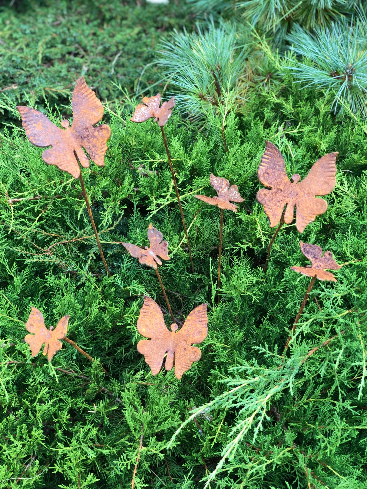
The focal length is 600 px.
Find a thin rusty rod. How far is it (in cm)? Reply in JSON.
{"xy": [177, 194], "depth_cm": 96.6}
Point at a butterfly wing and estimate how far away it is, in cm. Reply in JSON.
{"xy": [87, 123], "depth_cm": 83.0}
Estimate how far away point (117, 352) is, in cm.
101.0
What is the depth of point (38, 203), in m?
1.10
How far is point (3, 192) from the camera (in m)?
1.07
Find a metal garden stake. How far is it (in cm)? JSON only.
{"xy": [72, 139], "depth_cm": 82.9}
